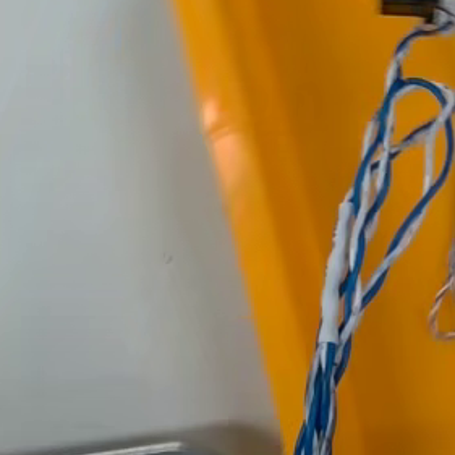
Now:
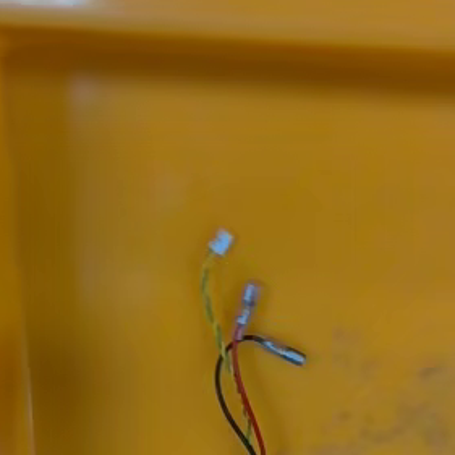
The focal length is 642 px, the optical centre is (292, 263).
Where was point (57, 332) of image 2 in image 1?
out of view
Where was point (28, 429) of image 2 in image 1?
out of view
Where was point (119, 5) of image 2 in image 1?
out of view
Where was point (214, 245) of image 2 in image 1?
out of view
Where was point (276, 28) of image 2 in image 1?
out of view
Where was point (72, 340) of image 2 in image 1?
out of view
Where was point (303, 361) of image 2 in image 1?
out of view
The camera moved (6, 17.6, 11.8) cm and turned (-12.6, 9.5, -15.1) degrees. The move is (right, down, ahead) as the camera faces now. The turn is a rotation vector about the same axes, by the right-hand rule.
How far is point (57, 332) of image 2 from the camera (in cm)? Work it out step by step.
Match in image 1: out of view, so can't triangulate
Depth ≈ 25.4 cm
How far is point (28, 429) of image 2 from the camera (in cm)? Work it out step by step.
Match in image 1: out of view, so can't triangulate
Depth ≈ 26.7 cm
